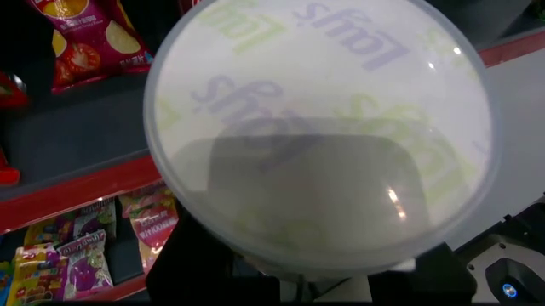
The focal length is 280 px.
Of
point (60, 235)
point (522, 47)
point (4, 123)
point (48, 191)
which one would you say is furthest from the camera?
point (60, 235)

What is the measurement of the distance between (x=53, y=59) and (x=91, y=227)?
1.394 feet

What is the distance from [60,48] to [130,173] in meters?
0.24

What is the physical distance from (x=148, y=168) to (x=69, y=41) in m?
0.23

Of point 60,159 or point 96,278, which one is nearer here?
point 60,159

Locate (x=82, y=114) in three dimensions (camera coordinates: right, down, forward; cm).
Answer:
(-28.1, -6.2, 40.5)

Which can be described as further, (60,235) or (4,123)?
(60,235)

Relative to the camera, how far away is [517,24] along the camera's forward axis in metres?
0.57

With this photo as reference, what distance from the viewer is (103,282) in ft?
2.07

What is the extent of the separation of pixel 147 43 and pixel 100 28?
0.08 metres

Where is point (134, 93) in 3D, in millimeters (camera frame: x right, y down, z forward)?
(-216, -98, 430)

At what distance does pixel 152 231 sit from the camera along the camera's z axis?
0.68 meters

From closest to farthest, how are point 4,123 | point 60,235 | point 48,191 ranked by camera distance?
point 48,191 < point 4,123 < point 60,235

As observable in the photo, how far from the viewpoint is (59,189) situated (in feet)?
1.07

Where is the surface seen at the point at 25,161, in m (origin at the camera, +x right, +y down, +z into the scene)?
(-0.317, 0.007, 0.352)

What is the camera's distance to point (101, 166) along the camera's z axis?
339 millimetres

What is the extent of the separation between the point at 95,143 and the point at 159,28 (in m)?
0.25

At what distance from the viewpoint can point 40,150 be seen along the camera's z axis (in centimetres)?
36.3

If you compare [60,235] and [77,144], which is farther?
[60,235]

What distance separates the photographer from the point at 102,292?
2.054ft

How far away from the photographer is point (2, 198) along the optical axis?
319 mm

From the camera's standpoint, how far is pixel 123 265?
66.3 centimetres

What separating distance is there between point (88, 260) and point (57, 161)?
40.7 centimetres
